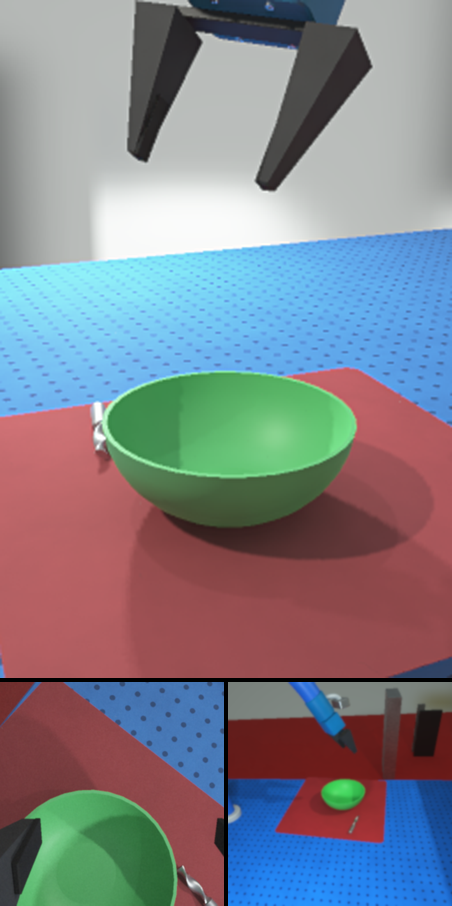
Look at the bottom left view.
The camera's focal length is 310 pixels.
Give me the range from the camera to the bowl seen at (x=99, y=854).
13.3 in
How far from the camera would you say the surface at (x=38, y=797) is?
13.4 in
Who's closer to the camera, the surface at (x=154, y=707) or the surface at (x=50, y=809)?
The surface at (x=50, y=809)
